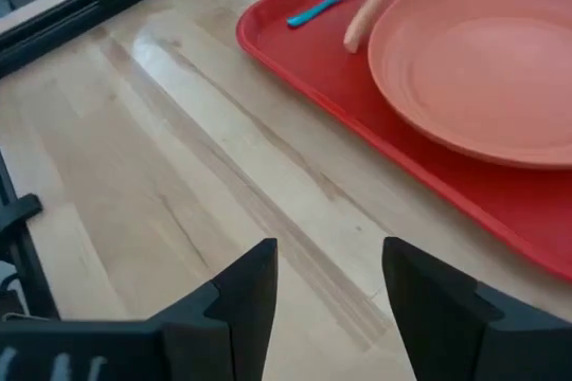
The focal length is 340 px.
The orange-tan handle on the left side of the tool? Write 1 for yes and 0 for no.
0

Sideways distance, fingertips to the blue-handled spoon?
Left: 0.3 inches.

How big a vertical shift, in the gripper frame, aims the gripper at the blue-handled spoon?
Up: 4.1 inches.

